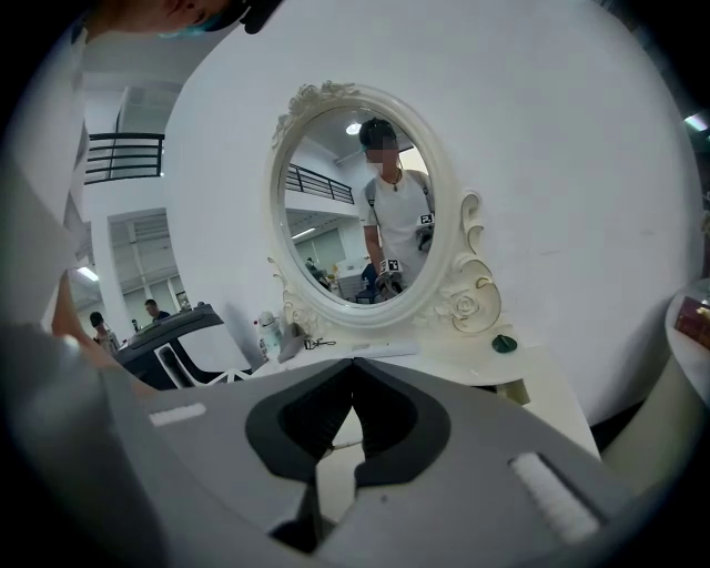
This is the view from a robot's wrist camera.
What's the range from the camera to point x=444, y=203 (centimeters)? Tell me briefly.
Point x=444, y=203 appears at a camera distance of 29.1 centimetres.
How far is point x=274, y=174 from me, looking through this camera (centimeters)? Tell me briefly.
The camera sees point x=274, y=174 at a depth of 45.5 centimetres.
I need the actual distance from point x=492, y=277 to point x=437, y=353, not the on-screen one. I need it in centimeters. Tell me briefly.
From point x=492, y=277 to point x=437, y=353 it is 20.6 centimetres.
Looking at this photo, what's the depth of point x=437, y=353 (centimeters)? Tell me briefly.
The range from the camera to point x=437, y=353 is 34.6 centimetres.
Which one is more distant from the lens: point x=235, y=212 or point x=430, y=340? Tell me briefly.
When point x=235, y=212 and point x=430, y=340 are compared by camera distance, the farther is point x=235, y=212.
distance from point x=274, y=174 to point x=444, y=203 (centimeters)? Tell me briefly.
Point x=274, y=174 and point x=444, y=203 are 49.6 centimetres apart.
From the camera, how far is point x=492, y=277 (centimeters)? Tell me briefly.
The estimated depth of point x=492, y=277 from the camera is 29.6 centimetres.
